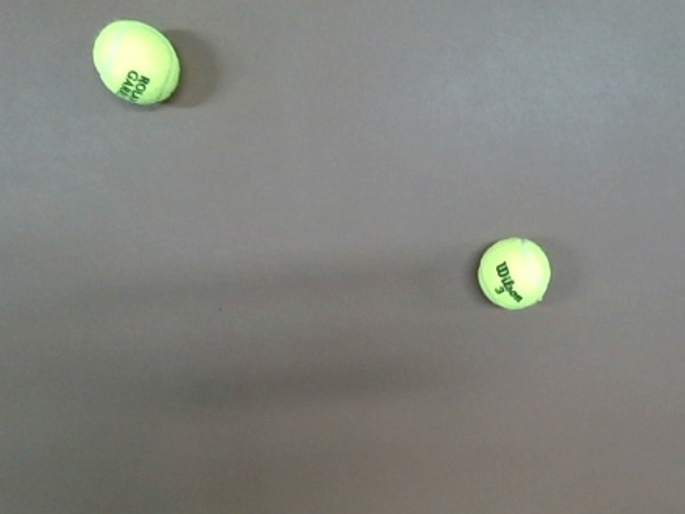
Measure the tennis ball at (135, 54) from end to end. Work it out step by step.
Actual span ≈ 6.7 cm
Endpoints: (135, 21), (135, 102)
Span in pixels = 102 - 21 = 81 px
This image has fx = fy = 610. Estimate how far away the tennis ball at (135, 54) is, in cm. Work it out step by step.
Depth = focal length · actual span / span in pixels = 610 · 6.7 / 81 = 50.5 cm
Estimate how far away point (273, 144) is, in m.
0.588
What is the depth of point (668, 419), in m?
0.654
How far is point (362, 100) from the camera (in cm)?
57.3
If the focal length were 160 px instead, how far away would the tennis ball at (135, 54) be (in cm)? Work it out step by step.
Depth = focal length · actual span / span in pixels = 160 · 6.7 / 81 = 13.2 cm
